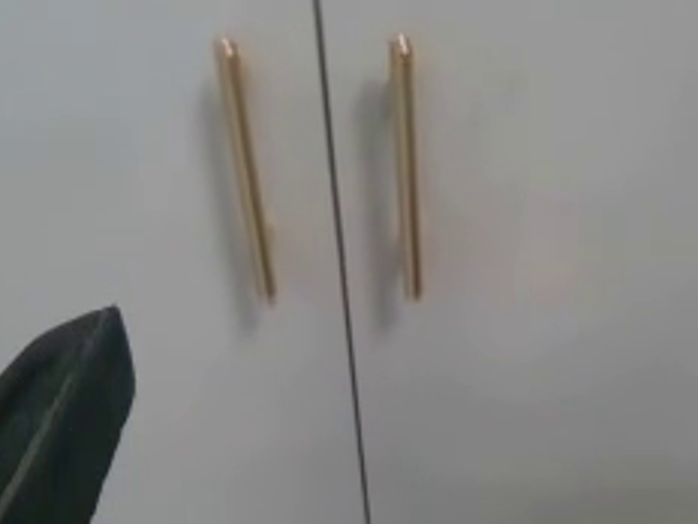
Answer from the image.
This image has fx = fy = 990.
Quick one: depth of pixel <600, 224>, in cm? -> Along the camera's viewing axis, pixel <600, 224> is 56.2cm out.
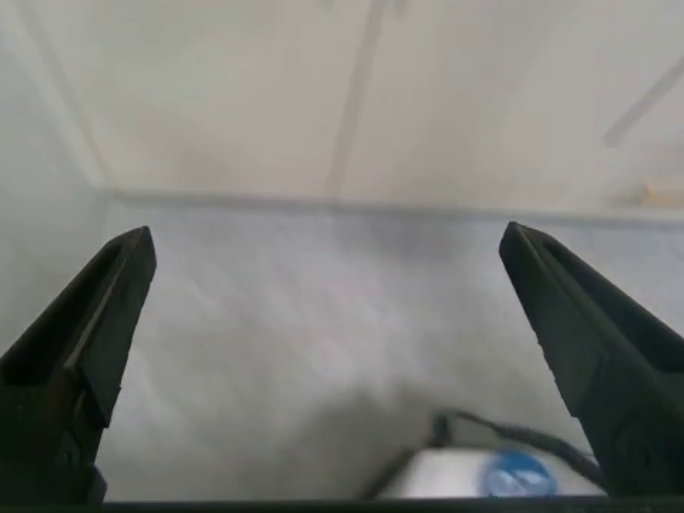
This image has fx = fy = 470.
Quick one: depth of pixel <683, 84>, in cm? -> Along the camera's viewing axis, pixel <683, 84> is 70.6cm out.
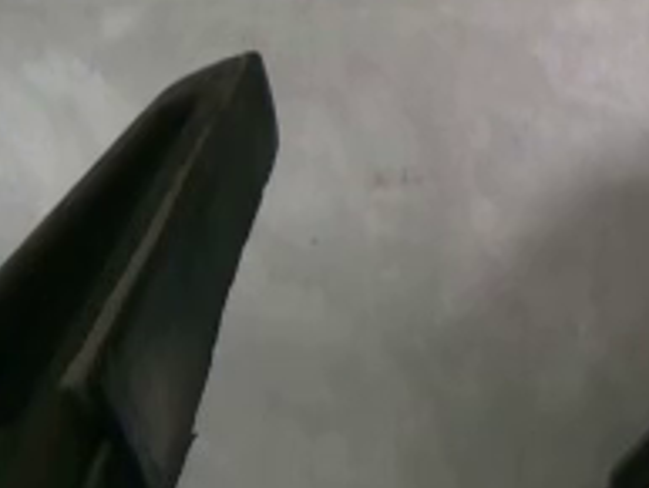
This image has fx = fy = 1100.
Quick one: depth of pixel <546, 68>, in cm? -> Along the camera's viewing axis, pixel <546, 68> is 77.7cm out.
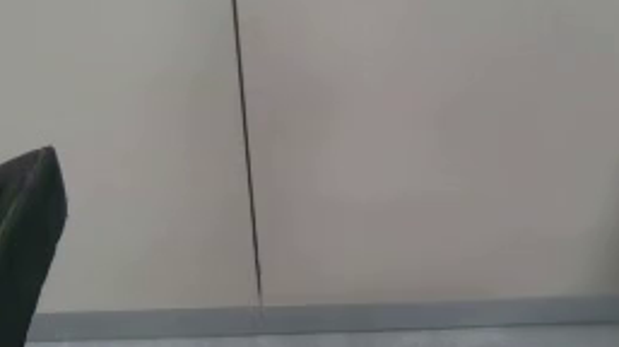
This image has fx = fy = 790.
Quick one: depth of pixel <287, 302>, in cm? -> Along the camera's viewing axis, pixel <287, 302> is 83.7cm out.
